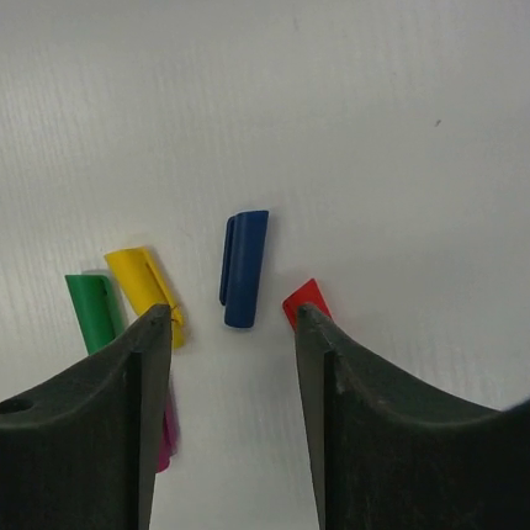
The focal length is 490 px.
### Suppose a pointer is wrongly resting on the yellow-ended pen at (133, 265) instead of the blue cap at (245, 231). To fix it, should it slide right or left in the picture?
right

### Hit the yellow-ended pen at (133, 265) sideways toward the nearest side edge of the frame. Which way is that, right or left?
left

